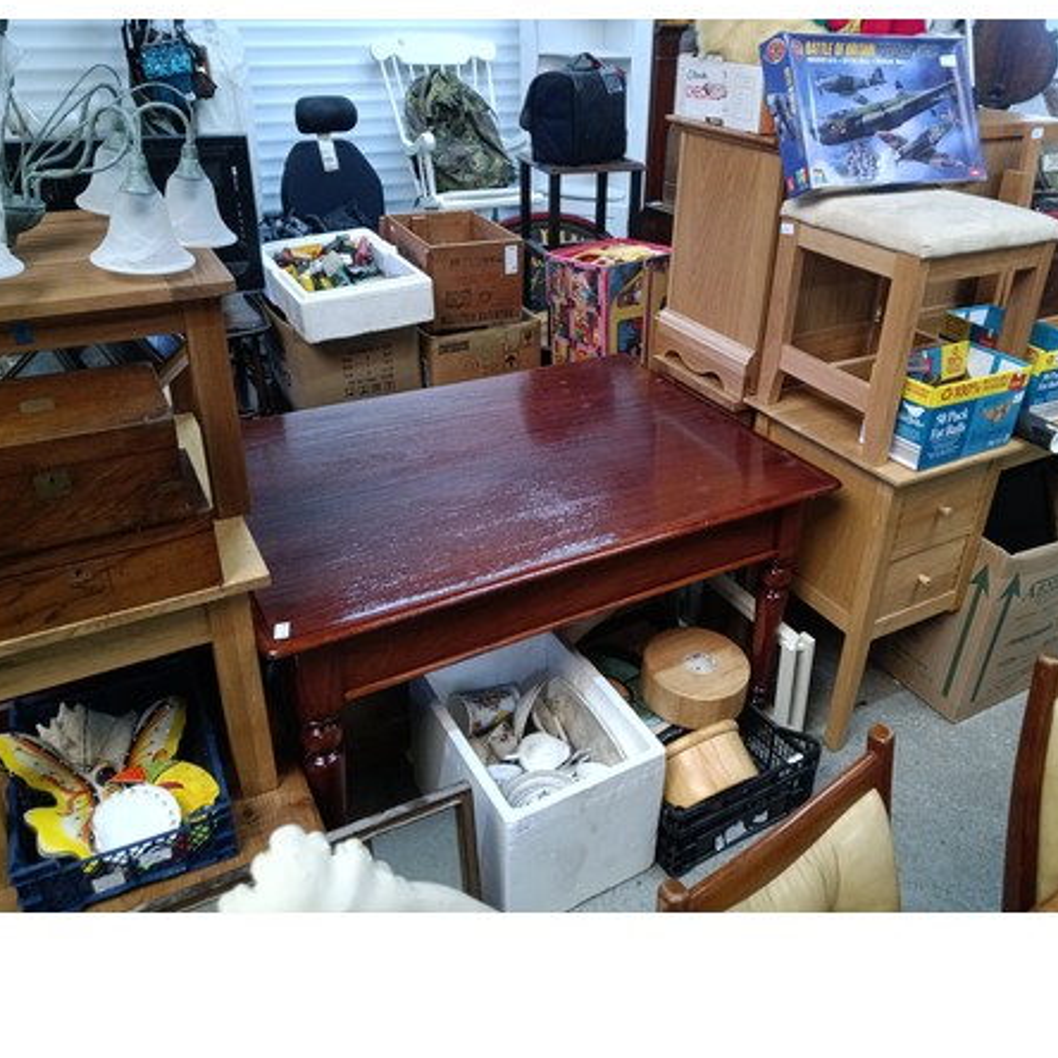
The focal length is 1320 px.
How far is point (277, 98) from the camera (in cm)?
520.2
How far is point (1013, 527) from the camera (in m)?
3.34
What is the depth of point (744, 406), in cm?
301.5
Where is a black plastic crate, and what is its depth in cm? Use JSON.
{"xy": [134, 856], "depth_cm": 210.2}
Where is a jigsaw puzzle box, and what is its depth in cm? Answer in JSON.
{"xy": [870, 110], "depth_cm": 274.8}
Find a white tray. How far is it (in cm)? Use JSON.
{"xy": [349, 301], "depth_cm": 373.7}
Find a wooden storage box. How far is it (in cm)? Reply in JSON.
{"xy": [463, 265], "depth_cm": 403.9}
